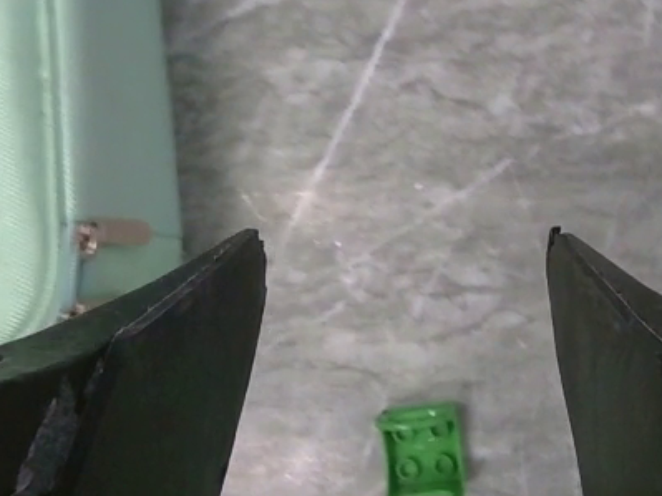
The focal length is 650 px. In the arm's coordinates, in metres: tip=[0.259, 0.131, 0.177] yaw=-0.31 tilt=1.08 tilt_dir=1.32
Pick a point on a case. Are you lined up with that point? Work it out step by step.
Case: pixel (34, 186)
Where the gripper would land, going straight down: (458, 274)
Offset right in the picture ≈ -0.151 m
Offset up in the picture ≈ 0.027 m
Picture right, in the arm's axes = (cos(yaw), sin(yaw)) = (cos(-0.31), sin(-0.31)) = (0.952, -0.305)
Picture up, in the arm's axes = (-sin(yaw), cos(yaw)) = (0.305, 0.952)
Move = offset right × picture right + offset up × picture up = -0.151 × (0.952, -0.305) + 0.027 × (0.305, 0.952) = (-0.136, 0.072) m
Goal = tip + move = (0.259, 0.131) + (-0.136, 0.072) = (0.123, 0.203) m
Length of the move = √((-0.136)² + 0.072²) = 0.154 m
Lined up (within 0.02 m)? 0.154 ≥ 0.02, so no
